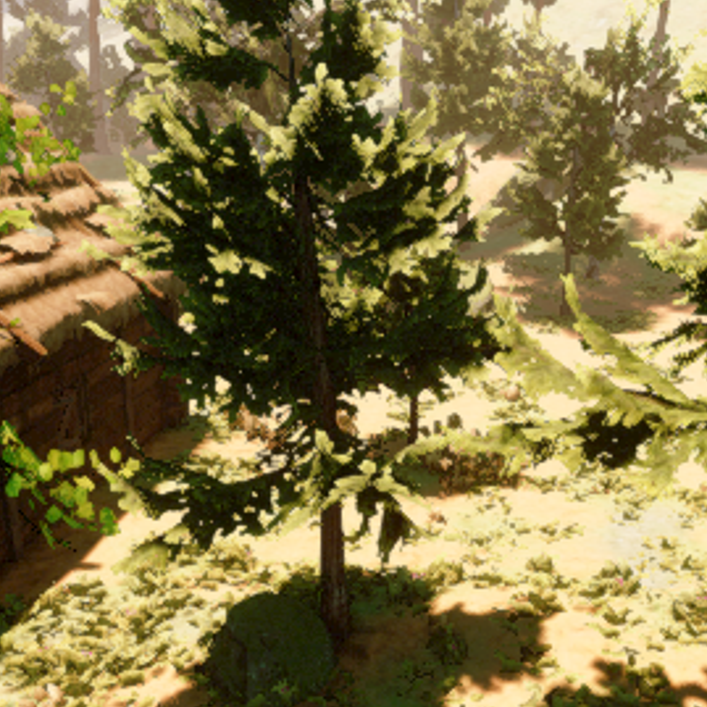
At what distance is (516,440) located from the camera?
819cm

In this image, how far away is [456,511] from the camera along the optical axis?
1590cm

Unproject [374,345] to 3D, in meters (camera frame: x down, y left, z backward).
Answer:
(-0.06, -0.34, -9.90)

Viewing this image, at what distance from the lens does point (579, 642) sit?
413 inches

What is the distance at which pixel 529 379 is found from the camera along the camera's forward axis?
8124 millimetres

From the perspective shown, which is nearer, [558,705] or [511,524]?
[558,705]

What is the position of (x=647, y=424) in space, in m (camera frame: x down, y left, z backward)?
(0.69, -2.86, -7.66)

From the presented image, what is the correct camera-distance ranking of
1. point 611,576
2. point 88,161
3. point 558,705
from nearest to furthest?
point 558,705
point 611,576
point 88,161

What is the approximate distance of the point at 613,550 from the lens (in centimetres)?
1403

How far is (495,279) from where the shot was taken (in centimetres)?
3627

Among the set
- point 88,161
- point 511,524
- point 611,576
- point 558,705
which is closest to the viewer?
point 558,705

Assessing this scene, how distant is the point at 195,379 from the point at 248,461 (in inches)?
363

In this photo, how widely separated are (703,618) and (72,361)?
1117cm

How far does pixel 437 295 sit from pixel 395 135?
1.89 meters

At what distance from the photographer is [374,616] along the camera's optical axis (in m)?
11.7

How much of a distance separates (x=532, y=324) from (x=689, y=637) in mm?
20542

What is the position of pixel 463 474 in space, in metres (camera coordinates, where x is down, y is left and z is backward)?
(2.52, -2.38, -17.01)

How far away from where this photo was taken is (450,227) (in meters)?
48.3

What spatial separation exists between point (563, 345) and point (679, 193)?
64.5 ft

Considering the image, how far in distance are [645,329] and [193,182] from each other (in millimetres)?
23855

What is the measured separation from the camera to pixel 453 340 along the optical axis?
9.85m

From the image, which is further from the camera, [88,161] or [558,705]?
[88,161]
